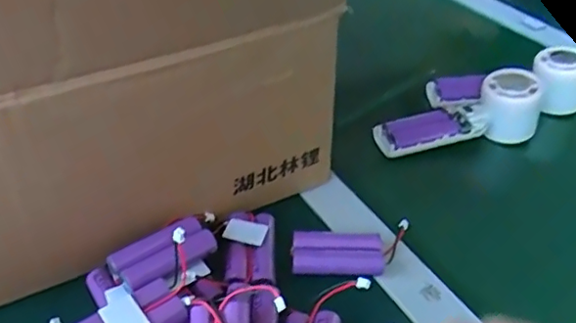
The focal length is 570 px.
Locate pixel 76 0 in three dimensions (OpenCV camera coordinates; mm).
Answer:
(-102, -78, 277)

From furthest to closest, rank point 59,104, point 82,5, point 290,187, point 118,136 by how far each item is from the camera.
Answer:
point 290,187 → point 118,136 → point 59,104 → point 82,5

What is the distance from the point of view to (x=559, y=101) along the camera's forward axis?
1.968 ft

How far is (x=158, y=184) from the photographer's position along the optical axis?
15.80 inches

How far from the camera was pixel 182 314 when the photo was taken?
354 millimetres

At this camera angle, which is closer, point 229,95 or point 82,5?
point 82,5

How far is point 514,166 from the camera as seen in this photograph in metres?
0.62

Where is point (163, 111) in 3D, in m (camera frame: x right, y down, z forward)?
(-0.078, -0.032, 0.363)

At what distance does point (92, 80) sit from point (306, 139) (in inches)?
7.23

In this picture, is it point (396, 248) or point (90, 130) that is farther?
point (396, 248)

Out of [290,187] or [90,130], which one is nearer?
[90,130]

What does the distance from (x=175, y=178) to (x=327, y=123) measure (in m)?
0.13

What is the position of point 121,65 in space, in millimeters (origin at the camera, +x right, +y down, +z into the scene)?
(-93, -54, 322)

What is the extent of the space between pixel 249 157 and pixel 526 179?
0.36m

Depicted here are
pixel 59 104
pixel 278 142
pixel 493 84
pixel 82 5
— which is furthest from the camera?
pixel 493 84

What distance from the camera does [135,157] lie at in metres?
0.38

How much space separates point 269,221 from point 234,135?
0.08 meters

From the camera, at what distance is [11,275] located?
382 mm

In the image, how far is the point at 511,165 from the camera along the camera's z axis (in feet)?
2.03

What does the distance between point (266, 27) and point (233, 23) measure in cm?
2.7

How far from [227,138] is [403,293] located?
0.17 metres

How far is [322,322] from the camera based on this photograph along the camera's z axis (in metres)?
0.36

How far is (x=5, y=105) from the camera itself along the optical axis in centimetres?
29.9
